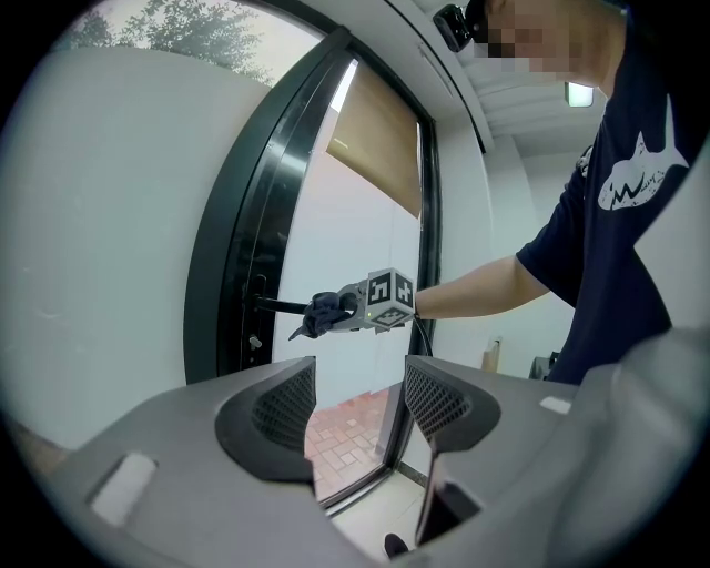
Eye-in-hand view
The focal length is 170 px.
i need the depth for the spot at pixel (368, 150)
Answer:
From the look of it, the spot at pixel (368, 150) is 0.568 m from the camera.
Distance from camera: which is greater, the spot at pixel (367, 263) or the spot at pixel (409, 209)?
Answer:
In this photo, of the spot at pixel (367, 263) and the spot at pixel (409, 209), the more distant one is the spot at pixel (409, 209).
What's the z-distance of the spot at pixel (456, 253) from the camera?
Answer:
In this image, the depth of the spot at pixel (456, 253) is roughly 0.849 m.
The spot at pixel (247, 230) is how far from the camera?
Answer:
The camera depth at the spot at pixel (247, 230) is 0.292 m.
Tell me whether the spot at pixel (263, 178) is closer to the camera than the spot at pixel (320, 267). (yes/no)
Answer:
yes
